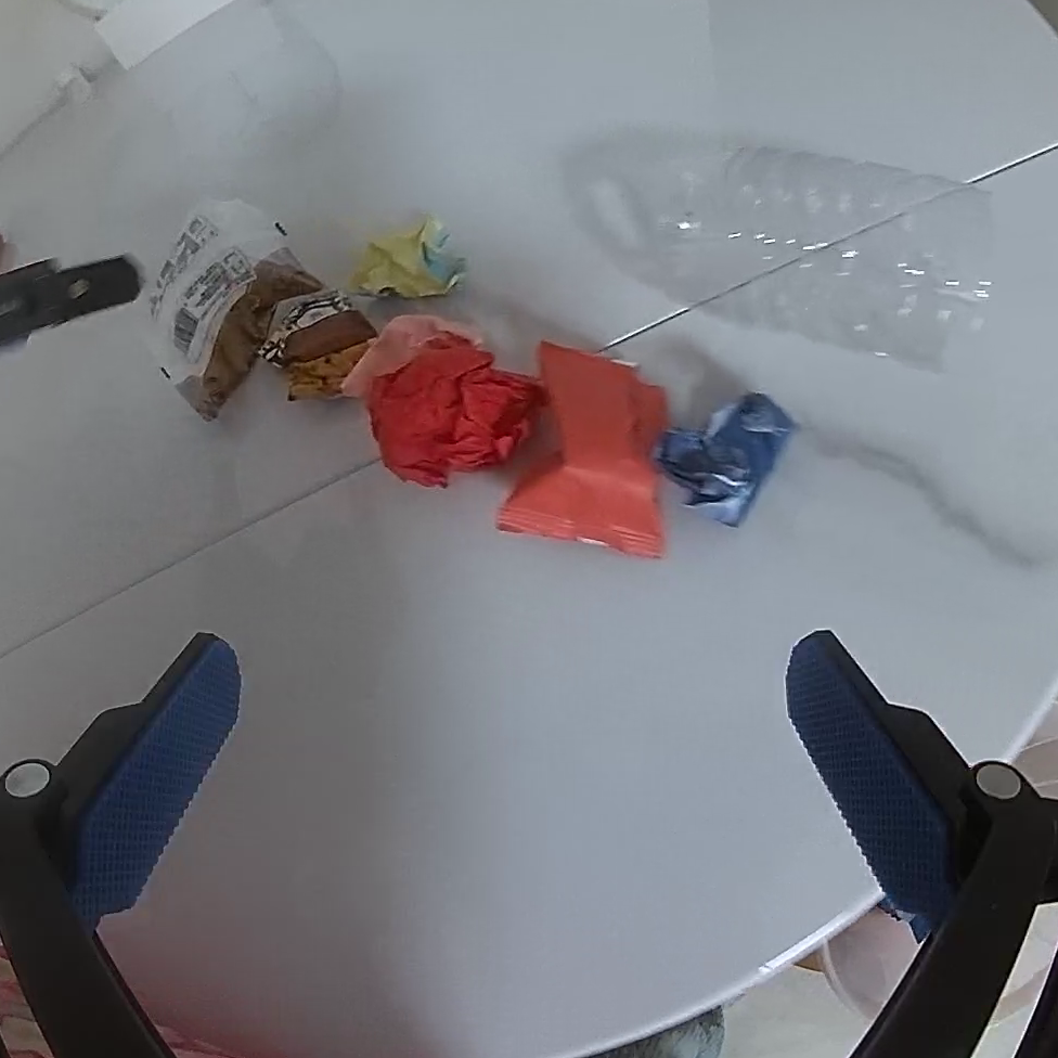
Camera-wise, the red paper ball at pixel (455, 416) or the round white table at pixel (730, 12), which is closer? The red paper ball.
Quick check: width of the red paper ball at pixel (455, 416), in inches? 2.2 inches.
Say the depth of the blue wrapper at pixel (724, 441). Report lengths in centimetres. 20.8 centimetres.
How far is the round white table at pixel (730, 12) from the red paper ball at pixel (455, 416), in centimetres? 33.5 centimetres.
